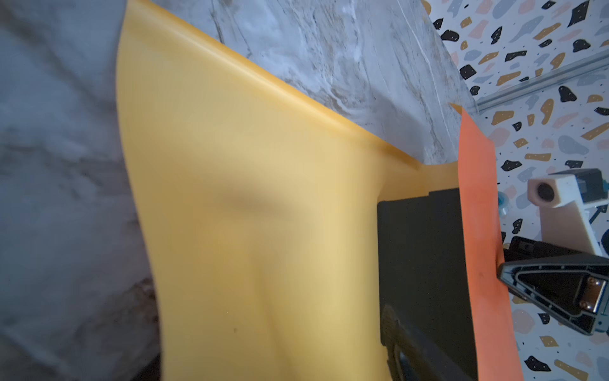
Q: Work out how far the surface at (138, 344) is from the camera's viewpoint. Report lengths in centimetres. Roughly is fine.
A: Estimated at 9cm.
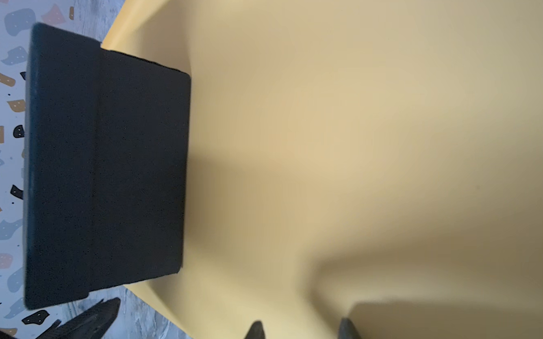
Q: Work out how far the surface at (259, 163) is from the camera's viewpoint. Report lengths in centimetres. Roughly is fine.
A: Estimated at 12cm.
